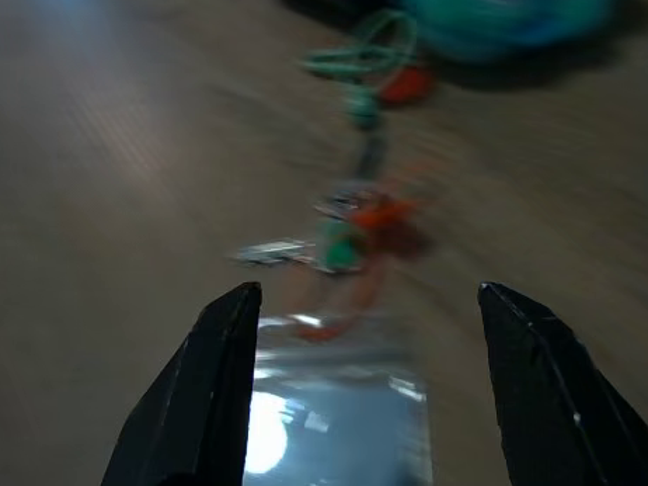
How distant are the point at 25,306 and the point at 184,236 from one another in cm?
6.7

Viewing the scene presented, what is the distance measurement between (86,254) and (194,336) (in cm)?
16.0

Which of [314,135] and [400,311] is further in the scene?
[314,135]

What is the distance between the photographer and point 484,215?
196 millimetres

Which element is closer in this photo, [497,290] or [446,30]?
[497,290]

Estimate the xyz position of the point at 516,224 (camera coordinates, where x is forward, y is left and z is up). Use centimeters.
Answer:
(19.1, -6.5, 0.7)

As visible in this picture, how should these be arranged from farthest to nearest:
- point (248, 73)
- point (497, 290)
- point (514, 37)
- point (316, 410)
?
point (248, 73) → point (514, 37) → point (316, 410) → point (497, 290)

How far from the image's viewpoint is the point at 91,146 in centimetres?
26.8

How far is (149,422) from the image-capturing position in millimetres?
73

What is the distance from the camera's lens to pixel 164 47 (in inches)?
12.07

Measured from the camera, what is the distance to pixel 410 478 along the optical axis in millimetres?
150

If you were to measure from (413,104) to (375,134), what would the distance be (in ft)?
0.070

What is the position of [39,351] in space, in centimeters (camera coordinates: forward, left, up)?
(20.4, 10.2, -3.9)

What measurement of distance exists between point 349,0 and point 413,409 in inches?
7.06

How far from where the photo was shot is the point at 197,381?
7.8cm

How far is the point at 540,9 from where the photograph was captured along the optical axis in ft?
0.685

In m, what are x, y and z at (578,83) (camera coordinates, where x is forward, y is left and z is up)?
(0.217, -0.099, 0.062)

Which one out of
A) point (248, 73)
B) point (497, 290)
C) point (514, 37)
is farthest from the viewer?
point (248, 73)

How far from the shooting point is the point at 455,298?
179mm

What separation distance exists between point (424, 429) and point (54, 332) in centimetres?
13.8

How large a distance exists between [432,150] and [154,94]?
0.480 feet

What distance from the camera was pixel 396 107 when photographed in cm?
23.5

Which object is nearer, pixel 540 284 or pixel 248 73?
pixel 540 284
